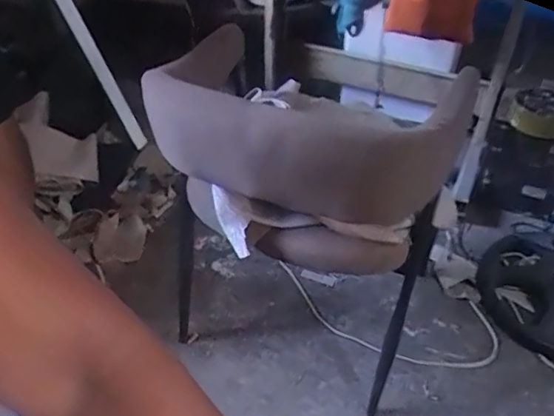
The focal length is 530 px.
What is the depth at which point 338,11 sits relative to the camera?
68.55 inches

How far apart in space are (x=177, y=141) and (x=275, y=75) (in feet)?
4.226

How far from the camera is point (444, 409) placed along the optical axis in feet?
4.004

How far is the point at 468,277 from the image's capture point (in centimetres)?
151.1

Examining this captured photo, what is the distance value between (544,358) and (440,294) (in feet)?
0.969

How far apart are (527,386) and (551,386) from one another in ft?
0.177

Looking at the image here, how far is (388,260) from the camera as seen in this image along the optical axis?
3.111ft

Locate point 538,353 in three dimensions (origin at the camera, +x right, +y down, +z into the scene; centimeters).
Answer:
(65.9, 36.6, 133.0)

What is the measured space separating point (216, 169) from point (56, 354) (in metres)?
0.531

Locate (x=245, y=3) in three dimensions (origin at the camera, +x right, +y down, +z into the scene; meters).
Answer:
(-0.142, -0.913, 2.359)

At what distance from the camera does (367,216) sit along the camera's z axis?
0.777m

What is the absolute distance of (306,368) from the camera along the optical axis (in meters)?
1.302

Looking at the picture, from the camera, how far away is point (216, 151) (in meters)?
0.749

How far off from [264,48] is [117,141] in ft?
2.318

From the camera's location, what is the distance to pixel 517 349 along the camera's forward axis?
1.325 meters

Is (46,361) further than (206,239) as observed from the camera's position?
No

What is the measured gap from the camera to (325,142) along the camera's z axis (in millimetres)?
685

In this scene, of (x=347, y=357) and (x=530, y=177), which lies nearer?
(x=347, y=357)

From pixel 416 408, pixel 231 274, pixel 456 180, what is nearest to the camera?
pixel 416 408

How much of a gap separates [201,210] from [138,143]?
41.85 inches

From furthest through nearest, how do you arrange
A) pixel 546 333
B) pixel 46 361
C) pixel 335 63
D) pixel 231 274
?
1. pixel 335 63
2. pixel 231 274
3. pixel 546 333
4. pixel 46 361

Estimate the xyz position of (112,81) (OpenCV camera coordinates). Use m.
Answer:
(-0.610, -0.469, 1.956)

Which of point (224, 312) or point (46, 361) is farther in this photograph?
point (224, 312)
